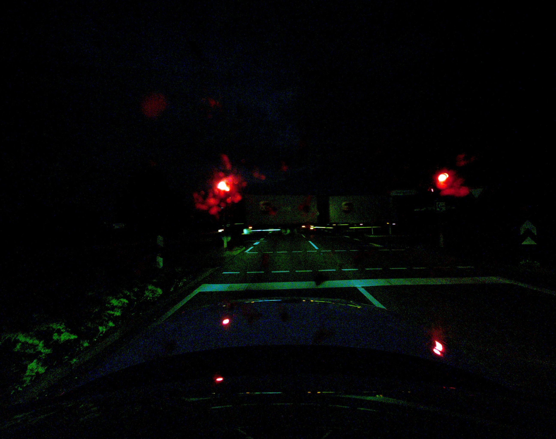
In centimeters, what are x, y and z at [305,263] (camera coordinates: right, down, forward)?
(82, 153, 715)

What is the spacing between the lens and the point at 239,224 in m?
19.2

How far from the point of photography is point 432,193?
10.1 meters

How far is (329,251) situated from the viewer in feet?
31.3

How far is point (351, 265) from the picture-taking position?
6.70 m

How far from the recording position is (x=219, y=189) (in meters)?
10.5

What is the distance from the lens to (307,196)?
21.3 metres

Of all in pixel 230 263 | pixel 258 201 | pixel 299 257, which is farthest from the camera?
pixel 258 201

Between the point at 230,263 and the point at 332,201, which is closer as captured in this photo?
the point at 230,263

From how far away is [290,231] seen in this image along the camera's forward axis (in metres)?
20.8

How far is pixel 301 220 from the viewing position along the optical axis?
68.9 ft

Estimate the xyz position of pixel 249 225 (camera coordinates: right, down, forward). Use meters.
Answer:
(-3.14, 0.70, 20.18)

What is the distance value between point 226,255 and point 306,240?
7544 mm

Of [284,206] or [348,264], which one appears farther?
[284,206]

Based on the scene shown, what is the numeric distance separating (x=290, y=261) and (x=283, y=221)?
1287 centimetres

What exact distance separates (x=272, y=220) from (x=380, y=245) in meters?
10.7

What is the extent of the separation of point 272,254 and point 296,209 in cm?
1228

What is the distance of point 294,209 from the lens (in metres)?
20.8

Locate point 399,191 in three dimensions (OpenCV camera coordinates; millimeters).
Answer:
(9933, -2210, 17587)

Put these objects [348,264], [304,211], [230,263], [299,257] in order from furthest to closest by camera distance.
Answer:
[304,211] → [299,257] → [230,263] → [348,264]

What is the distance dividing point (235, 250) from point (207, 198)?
28154 mm

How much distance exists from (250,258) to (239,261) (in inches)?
25.7

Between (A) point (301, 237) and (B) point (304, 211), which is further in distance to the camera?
(B) point (304, 211)
